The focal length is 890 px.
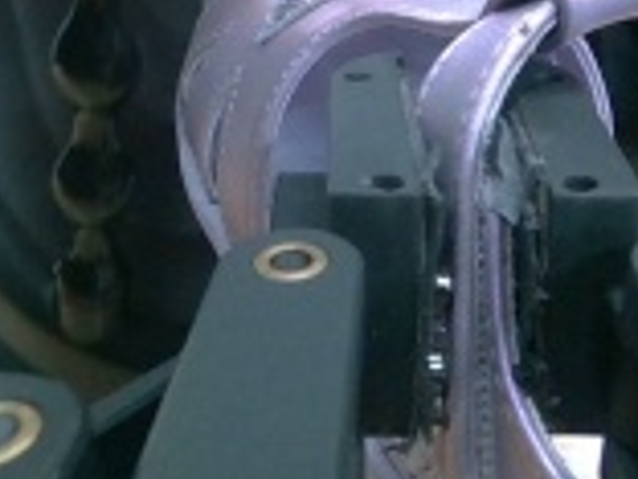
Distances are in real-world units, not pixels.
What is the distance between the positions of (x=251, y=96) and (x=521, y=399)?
0.201 ft

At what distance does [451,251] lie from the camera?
8.7 cm

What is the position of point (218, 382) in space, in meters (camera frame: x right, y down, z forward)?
(-0.007, 0.010, 0.064)

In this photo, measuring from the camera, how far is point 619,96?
0.321 metres

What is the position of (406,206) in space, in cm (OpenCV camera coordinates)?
(0.8, -0.3, 8.0)

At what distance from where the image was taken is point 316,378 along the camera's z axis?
0.064 metres

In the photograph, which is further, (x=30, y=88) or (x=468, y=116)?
(x=30, y=88)

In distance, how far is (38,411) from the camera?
2.56 inches

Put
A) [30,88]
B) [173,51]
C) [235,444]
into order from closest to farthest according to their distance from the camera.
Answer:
[235,444]
[30,88]
[173,51]

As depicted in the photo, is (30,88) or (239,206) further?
(30,88)

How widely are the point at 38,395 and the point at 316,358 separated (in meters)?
0.020

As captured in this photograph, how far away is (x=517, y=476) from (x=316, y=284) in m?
0.030

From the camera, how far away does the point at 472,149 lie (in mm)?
86

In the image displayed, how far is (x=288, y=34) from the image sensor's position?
0.126 meters

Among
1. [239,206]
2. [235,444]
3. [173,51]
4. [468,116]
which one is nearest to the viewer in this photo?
[235,444]

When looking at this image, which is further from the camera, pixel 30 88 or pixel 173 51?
pixel 173 51

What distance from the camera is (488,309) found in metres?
0.086

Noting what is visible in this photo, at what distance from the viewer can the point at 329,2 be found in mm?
127

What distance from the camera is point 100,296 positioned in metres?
0.196

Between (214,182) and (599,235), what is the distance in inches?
2.67

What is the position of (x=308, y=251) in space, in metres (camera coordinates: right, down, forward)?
(-0.001, 0.001, 0.076)
